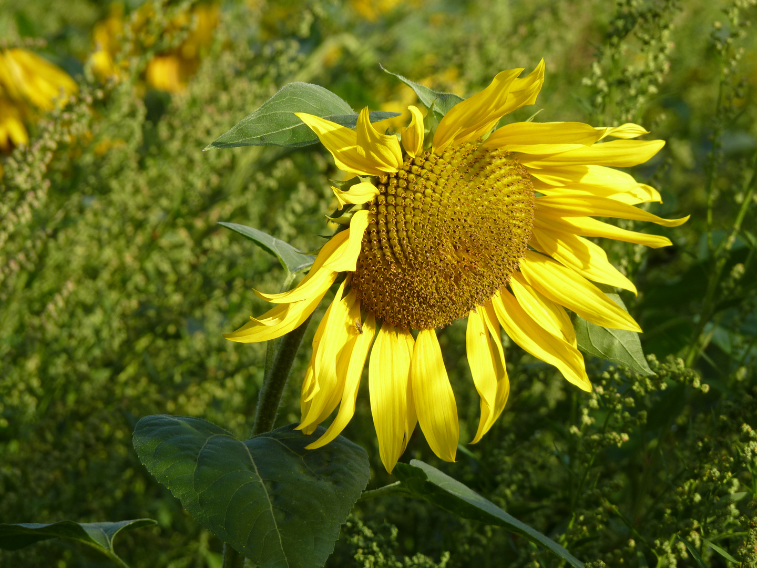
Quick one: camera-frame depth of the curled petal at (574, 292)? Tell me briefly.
Close to 18.4 in.
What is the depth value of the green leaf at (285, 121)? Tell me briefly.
Somewhere near 15.9 in.
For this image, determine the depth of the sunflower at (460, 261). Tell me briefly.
Maybe 18.0 in.
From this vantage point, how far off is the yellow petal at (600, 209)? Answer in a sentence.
I'd say 17.9 in.
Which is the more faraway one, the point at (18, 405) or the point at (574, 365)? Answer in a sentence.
The farther one is the point at (18, 405).
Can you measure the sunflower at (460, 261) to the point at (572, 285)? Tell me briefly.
Approximately 2.2 in.
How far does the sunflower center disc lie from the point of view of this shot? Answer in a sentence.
That's 17.5 in.
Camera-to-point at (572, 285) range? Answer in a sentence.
It's about 18.5 in away.
